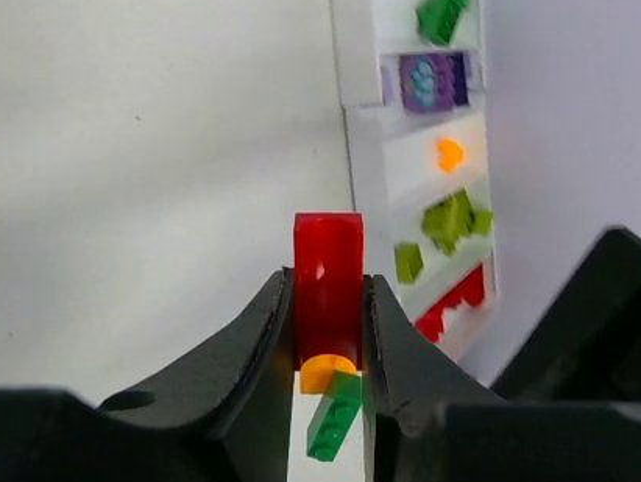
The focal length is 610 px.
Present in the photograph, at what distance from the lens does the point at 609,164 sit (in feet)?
2.231

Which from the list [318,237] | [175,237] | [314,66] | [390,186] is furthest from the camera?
[390,186]

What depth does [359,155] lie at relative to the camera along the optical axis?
56.1 cm

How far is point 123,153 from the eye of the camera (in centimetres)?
36.9

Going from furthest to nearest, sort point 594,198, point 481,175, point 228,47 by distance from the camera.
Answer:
point 481,175 > point 594,198 > point 228,47

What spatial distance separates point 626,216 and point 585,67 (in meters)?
0.177

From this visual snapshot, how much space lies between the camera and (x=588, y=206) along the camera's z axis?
707 mm

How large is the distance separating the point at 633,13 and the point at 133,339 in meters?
0.591

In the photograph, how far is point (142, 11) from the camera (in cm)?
37.3

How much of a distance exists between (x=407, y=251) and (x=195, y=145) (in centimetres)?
28.8

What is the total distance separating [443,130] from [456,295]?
20.4 cm

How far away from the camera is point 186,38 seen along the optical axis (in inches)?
15.82

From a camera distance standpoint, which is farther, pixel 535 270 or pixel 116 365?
pixel 535 270

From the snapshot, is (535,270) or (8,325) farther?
(535,270)

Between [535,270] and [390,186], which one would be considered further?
[535,270]

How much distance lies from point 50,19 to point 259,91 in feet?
0.555

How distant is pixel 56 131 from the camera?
1.097ft

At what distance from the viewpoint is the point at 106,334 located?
1.214 ft

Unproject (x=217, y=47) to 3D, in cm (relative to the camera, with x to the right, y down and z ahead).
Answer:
(-7.2, -13.5, 42.5)

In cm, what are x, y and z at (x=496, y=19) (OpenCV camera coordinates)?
(21.0, -26.4, 70.4)

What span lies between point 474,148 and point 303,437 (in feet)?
1.380

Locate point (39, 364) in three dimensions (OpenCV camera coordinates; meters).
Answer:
(-0.150, 0.065, 0.337)

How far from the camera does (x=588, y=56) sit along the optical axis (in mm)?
659
